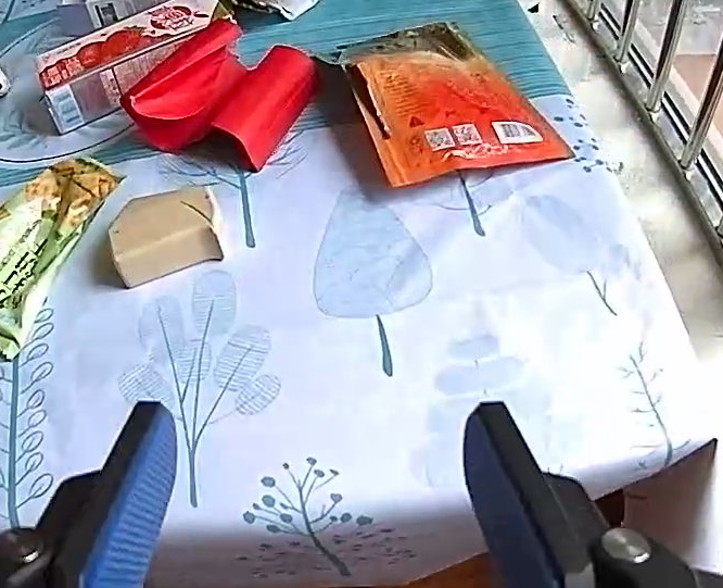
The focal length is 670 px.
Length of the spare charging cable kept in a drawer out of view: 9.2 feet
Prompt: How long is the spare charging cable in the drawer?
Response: 9.2 feet

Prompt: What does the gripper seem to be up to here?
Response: It seems to be hovering open over a cluttered table, perhaps about to pick something up.

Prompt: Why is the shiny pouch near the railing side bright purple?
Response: It's orange, not purple.

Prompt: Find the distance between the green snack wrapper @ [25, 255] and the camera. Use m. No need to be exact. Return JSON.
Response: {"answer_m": 0.33}

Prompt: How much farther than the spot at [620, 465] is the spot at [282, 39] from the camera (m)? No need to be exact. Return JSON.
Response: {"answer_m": 0.18}

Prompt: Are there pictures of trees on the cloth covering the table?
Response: Yes, the cloth is printed with several trees and plants.

